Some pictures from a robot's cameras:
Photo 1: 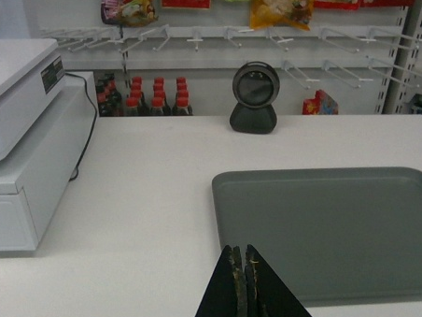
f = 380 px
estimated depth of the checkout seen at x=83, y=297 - 392mm
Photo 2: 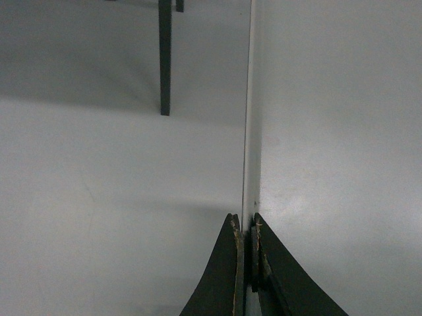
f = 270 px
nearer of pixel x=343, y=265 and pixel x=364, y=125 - pixel x=343, y=265
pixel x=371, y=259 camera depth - 105mm
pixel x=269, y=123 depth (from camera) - 126mm
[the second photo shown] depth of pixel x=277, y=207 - 123mm
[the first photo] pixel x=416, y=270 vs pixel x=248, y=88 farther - pixel x=248, y=88
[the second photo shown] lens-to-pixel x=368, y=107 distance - 134mm
